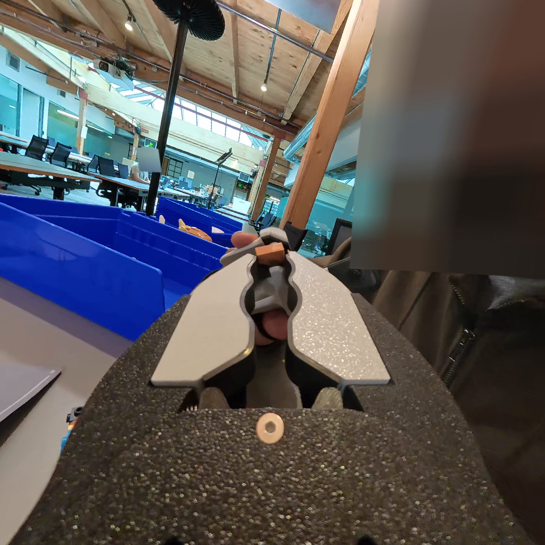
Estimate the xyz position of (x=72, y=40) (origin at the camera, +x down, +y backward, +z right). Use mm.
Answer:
(-4570, -4503, -3944)

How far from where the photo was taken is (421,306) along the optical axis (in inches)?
10.66

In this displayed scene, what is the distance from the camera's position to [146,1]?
10.675ft

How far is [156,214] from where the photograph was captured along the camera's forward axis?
3.033 feet

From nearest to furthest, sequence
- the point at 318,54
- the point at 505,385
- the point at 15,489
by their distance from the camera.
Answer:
the point at 15,489, the point at 505,385, the point at 318,54

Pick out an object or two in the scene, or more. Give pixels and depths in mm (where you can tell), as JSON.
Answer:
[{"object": "grey table", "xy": [53, 333], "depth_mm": 244}, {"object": "blue bins", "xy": [88, 265], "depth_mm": 253}, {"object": "partly built model", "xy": [69, 427]}]

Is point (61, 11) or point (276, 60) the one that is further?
point (61, 11)

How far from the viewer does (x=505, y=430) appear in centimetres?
16.8

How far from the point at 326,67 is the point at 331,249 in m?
4.078

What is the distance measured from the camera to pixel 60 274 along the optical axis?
0.886 ft

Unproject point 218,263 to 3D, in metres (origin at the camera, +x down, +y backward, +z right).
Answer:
(-0.017, -0.433, -0.103)

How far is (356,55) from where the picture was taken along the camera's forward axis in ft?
5.132

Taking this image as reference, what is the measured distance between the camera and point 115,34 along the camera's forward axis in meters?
4.305

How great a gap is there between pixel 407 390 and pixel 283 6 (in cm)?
257.3

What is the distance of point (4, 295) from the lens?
27.5 cm

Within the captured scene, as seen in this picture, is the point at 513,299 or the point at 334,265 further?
the point at 334,265

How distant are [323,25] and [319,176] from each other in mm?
1103

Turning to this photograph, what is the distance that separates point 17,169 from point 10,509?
247.4 cm
